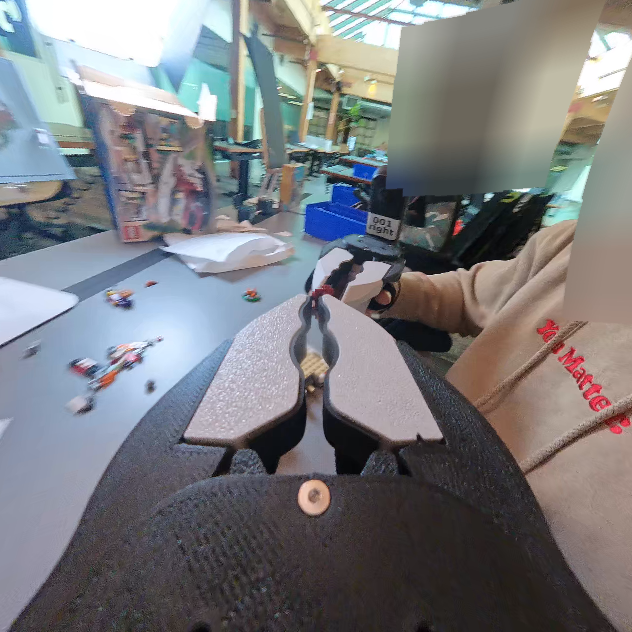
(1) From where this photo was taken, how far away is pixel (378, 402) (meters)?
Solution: 0.073
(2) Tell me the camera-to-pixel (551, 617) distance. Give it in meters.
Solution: 0.038
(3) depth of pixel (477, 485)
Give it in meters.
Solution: 0.055
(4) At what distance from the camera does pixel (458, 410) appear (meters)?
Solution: 0.071
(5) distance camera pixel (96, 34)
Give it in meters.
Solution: 0.528
